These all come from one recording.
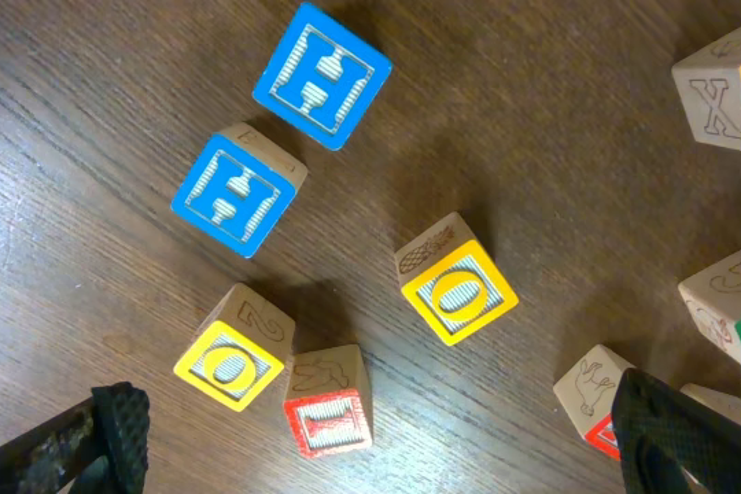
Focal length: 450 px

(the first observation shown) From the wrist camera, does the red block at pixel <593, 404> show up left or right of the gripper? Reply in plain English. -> To reach the red block at pixel <593, 404>, the hand has to go right.
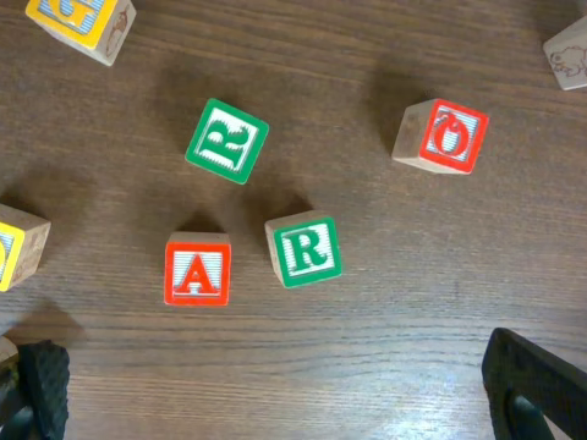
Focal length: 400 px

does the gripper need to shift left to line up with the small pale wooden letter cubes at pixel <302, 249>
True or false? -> False.
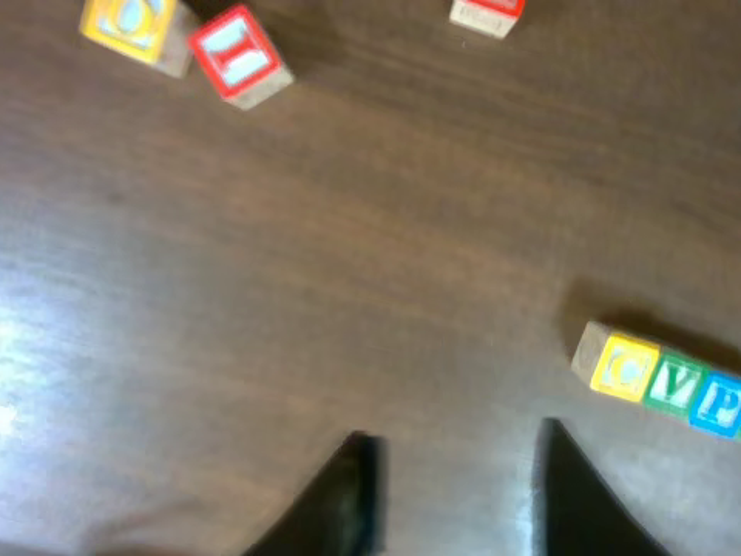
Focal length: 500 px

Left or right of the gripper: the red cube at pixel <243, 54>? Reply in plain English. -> To reach the red cube at pixel <243, 54>, the hand has to go left.
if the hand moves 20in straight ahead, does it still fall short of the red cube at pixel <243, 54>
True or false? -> False.
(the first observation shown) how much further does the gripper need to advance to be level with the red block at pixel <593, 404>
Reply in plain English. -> The axial distance from the jaws to the red block at pixel <593, 404> is 2.5in.
